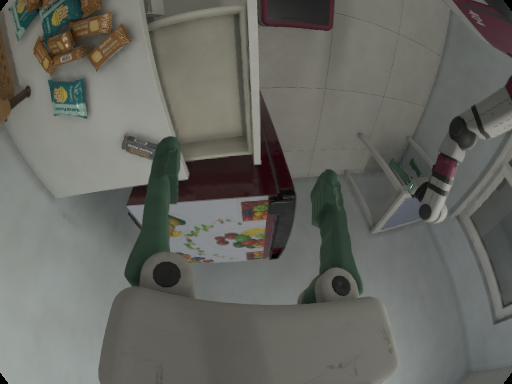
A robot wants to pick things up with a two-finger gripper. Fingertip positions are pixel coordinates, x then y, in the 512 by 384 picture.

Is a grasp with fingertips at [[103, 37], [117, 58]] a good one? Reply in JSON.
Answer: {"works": true}

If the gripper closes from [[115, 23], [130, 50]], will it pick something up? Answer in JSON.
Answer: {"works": true}

